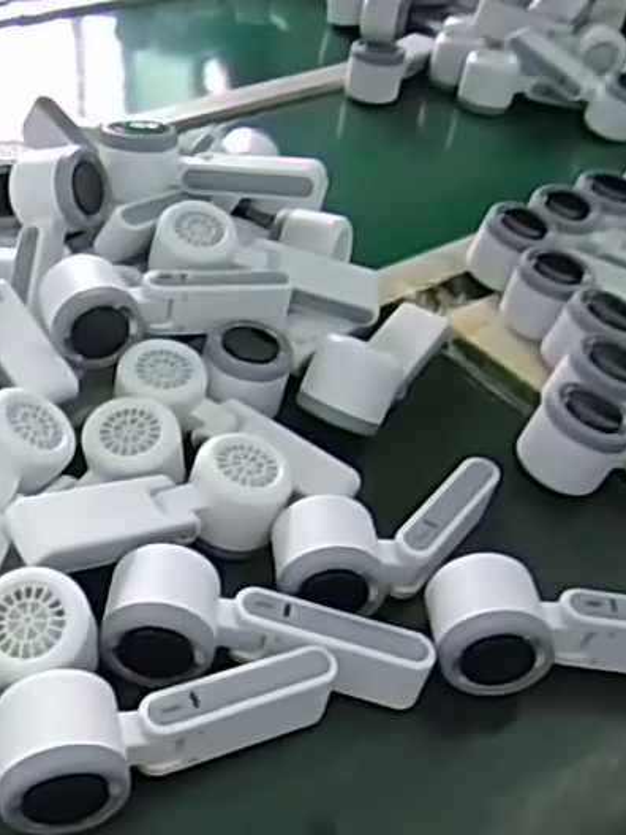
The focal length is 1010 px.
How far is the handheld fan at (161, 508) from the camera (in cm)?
56.2
